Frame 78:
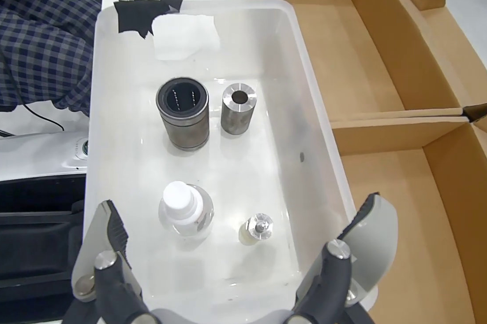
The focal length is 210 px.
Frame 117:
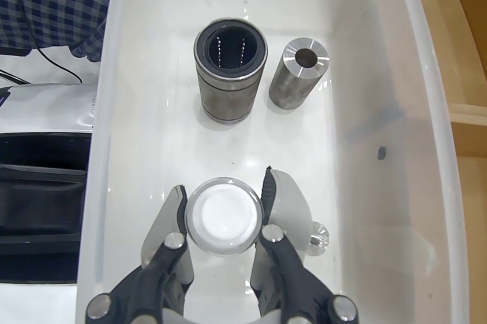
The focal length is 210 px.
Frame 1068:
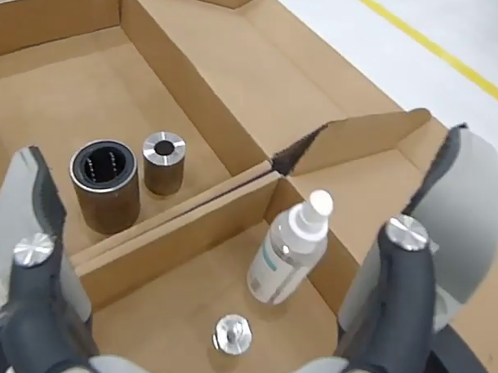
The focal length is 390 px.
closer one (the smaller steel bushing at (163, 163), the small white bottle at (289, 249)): the small white bottle
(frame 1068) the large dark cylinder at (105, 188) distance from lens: 0.297 m
